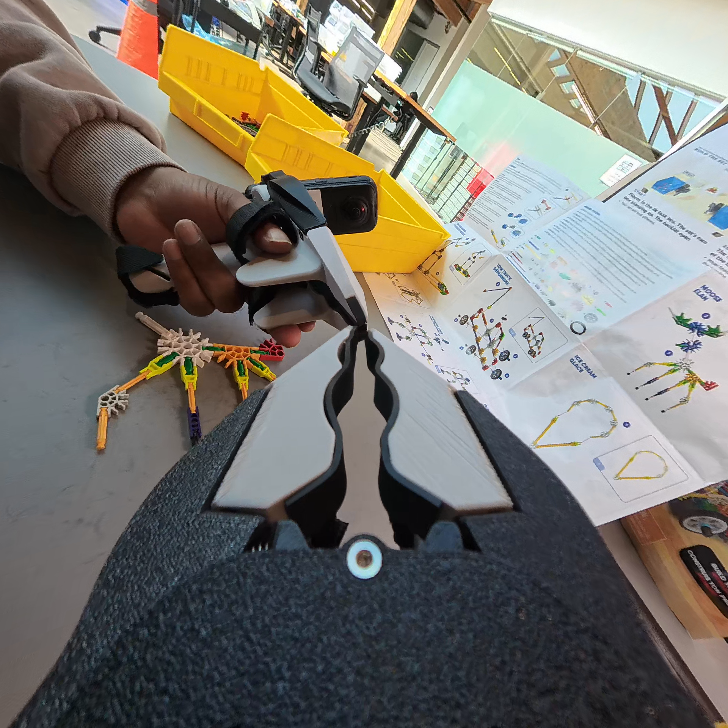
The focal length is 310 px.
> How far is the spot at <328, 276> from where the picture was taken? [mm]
I'd say 167 mm.
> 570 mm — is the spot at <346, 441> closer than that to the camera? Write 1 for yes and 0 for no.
1
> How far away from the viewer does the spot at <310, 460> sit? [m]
Close to 0.074 m.
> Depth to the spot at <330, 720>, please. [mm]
I'd say 37 mm.
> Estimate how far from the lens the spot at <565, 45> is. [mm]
The depth is 3888 mm.
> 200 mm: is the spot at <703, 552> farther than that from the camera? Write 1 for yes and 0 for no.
1
